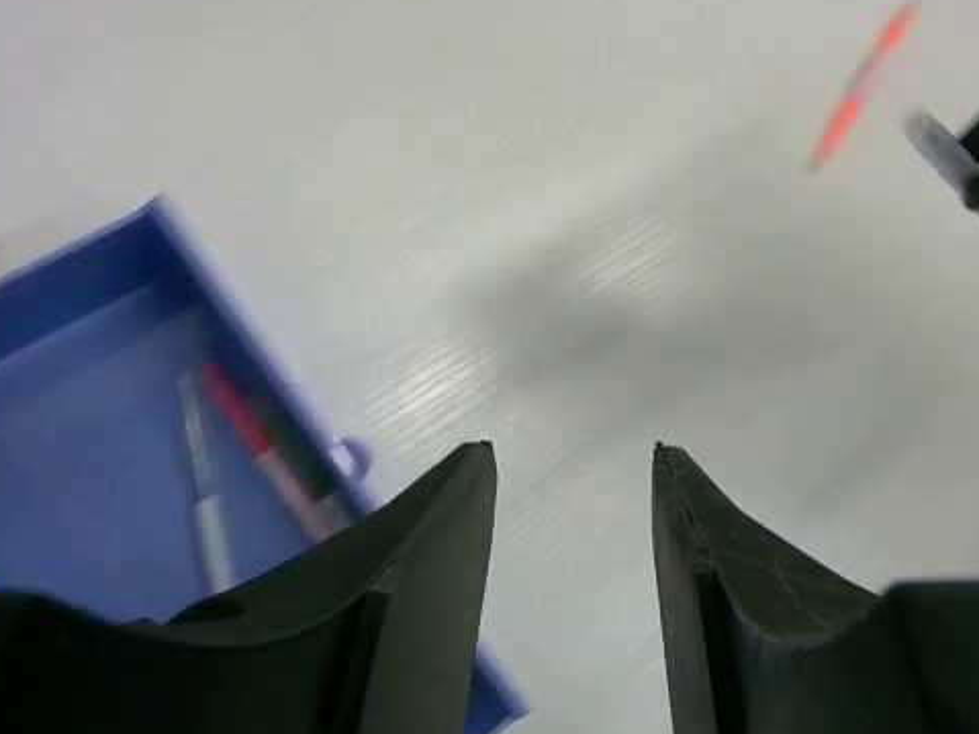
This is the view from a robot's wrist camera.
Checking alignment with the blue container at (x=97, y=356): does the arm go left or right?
Left
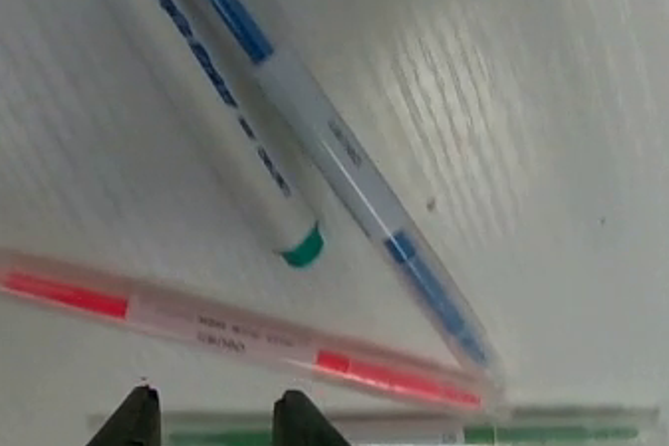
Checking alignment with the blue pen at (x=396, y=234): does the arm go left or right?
Right
